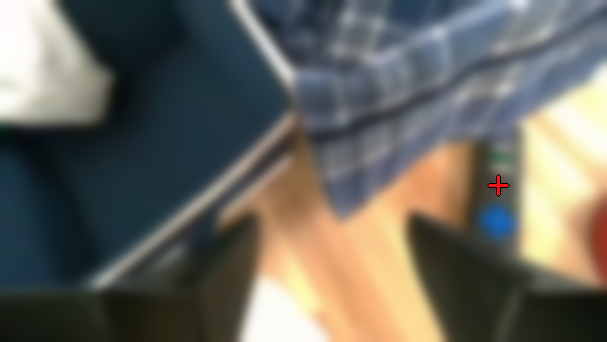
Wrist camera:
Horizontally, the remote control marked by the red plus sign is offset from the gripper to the right.
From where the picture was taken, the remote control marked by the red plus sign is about 0.28 m away.
